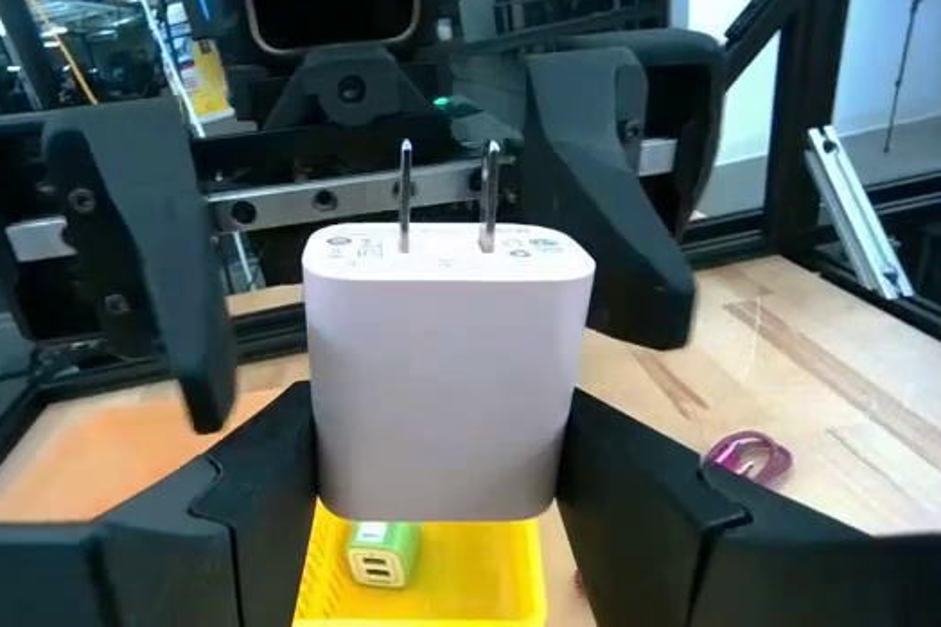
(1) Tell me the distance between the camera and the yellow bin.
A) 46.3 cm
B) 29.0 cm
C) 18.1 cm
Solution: B)
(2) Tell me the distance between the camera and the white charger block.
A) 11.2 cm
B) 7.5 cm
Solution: B)
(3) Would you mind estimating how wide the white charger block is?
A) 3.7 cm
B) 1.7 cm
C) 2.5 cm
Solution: A)
